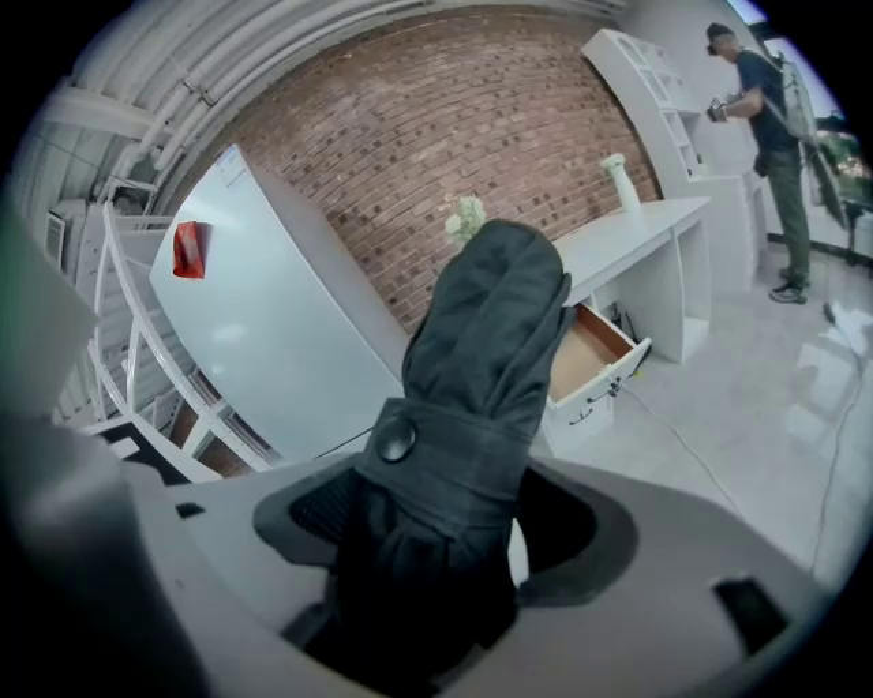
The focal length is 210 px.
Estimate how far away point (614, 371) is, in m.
0.393
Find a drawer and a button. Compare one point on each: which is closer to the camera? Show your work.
Drawer: at (598, 357), depth ≈ 55.6 cm
Button: at (396, 439), depth ≈ 8.4 cm
Comparison: 8.4 < 55.6
Answer: button
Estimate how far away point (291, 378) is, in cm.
47.0
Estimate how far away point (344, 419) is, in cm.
52.4
